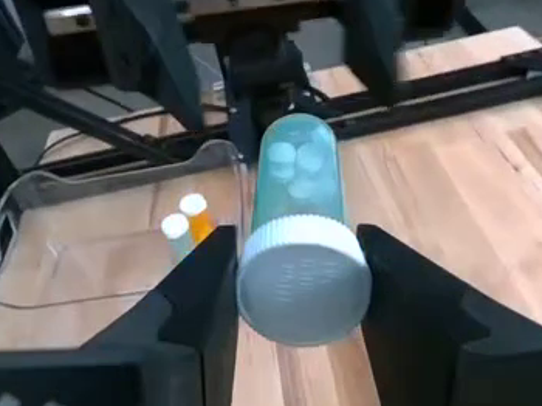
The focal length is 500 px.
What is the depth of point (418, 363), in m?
0.070
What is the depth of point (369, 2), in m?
0.161
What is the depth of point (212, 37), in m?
0.204
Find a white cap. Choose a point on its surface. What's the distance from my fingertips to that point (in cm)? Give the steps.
Where the fingertips would meet: at (303, 246), depth ≈ 10.9 cm
White cap: at (304, 276), depth ≈ 8.9 cm
Ahead = object depth − fingertip depth = 8.9 − 10.9 = -2.0 cm
Right of the fingertips ≈ -0.2 cm
Down from the fingertips ≈ 0.2 cm
Straight-line distance = √(ahead² + right² + down²) = √((-2.0)² + (-0.2)² + 0.2²) = 2.0 cm
